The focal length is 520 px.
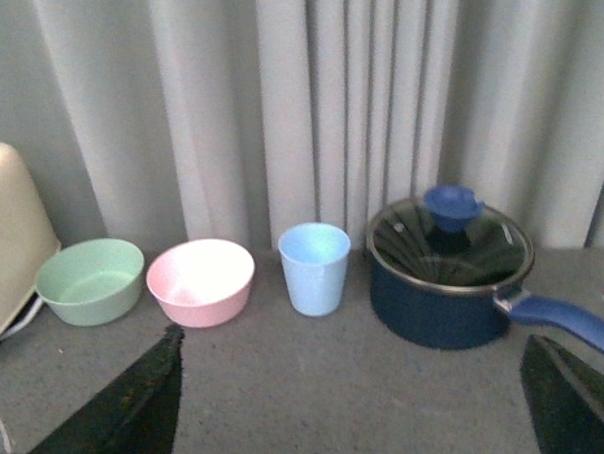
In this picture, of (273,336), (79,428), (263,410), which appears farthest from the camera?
(273,336)

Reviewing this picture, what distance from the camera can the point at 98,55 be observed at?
0.548 meters

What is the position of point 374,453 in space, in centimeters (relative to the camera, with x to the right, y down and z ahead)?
(6.0, 18.8, 42.4)

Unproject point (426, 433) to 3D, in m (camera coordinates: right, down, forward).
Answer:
(0.107, 0.177, 0.439)

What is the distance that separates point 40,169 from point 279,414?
43.0 cm

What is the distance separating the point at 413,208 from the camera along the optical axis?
0.579 m

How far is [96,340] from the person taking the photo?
0.545m

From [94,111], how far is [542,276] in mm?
552

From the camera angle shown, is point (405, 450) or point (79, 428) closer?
point (79, 428)

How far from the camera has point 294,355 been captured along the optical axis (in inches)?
20.44

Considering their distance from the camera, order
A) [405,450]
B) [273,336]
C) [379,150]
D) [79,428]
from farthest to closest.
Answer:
[379,150], [273,336], [405,450], [79,428]

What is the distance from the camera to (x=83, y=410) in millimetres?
75

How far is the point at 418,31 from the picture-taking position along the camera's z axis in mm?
508

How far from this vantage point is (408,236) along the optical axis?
1.762 feet

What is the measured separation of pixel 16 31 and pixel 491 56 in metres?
0.511

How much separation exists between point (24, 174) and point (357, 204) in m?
0.385

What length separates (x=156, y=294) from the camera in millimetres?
537

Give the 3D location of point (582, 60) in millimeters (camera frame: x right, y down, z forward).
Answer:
(302, -179, 553)

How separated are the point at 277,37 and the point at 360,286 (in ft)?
0.945

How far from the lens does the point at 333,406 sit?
1.528ft

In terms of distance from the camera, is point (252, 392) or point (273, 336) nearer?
point (252, 392)

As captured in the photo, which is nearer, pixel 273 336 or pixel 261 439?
pixel 261 439

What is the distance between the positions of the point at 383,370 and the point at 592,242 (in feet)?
1.207
